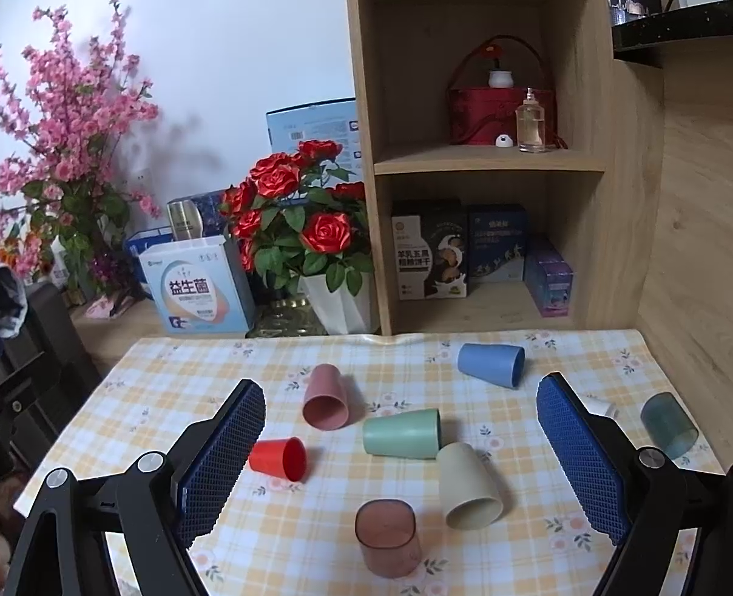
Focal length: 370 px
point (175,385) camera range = 0.708 m
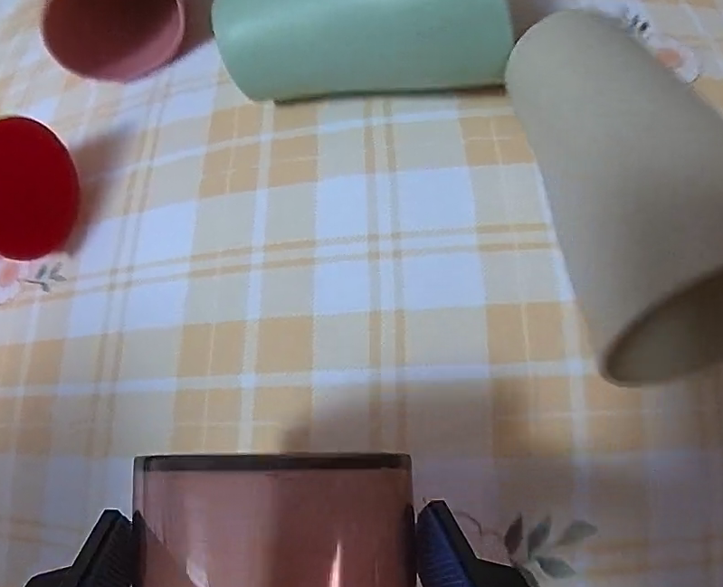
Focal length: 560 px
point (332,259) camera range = 0.196 m
